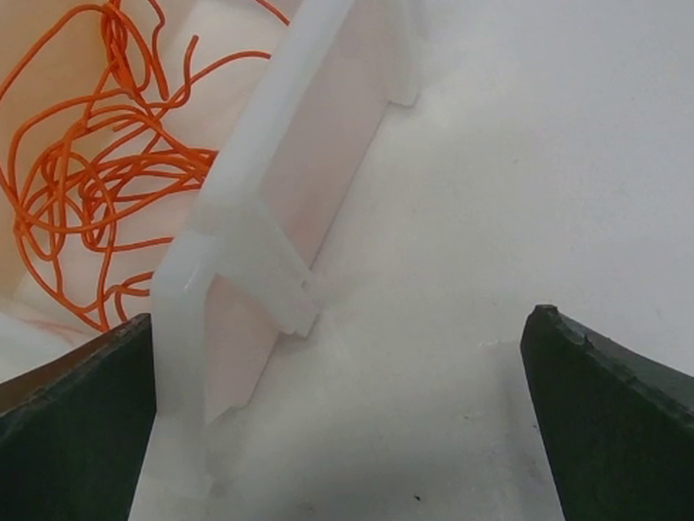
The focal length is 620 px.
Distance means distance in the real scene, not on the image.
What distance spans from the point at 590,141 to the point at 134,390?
0.168 meters

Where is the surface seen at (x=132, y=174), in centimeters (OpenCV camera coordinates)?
(-7.7, -3.1, 21.6)

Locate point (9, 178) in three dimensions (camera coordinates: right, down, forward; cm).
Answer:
(-11.0, -2.7, 19.5)

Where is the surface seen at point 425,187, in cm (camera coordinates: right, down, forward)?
(2.7, -2.6, 21.4)

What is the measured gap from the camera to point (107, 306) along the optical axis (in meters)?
0.209

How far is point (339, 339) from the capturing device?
0.197 m

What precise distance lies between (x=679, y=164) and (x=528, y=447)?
0.107 metres

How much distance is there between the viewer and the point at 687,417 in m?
0.081

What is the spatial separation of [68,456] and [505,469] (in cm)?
12.1

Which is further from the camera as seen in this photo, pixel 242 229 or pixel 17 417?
pixel 242 229

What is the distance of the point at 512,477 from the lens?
17.3cm

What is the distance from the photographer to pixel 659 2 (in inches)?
9.05

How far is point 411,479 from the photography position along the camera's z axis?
0.177 metres

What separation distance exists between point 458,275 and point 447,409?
0.043 meters

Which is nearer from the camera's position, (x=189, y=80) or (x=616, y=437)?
(x=616, y=437)

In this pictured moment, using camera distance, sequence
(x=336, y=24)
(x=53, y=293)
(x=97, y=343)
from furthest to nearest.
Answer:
(x=53, y=293) > (x=336, y=24) > (x=97, y=343)

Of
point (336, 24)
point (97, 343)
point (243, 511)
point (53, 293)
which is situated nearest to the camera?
point (97, 343)

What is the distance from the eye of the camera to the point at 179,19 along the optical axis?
0.243 metres

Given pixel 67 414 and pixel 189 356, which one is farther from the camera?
pixel 189 356

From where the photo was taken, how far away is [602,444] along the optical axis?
4.16 inches

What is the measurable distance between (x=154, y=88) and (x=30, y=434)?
0.178m

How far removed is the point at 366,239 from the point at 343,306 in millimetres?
25

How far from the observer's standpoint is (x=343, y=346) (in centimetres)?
19.6
